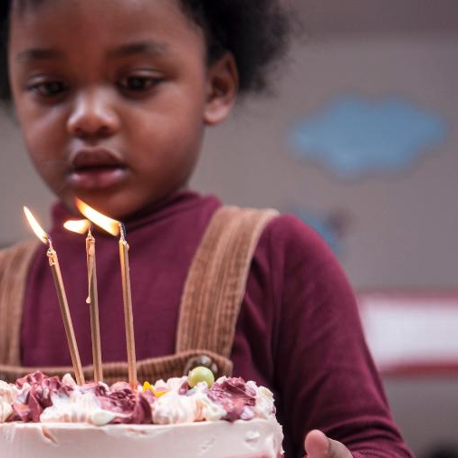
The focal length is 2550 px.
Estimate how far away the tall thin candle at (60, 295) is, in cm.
135.5
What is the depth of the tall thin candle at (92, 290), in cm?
134.8
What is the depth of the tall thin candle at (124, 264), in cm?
135.3
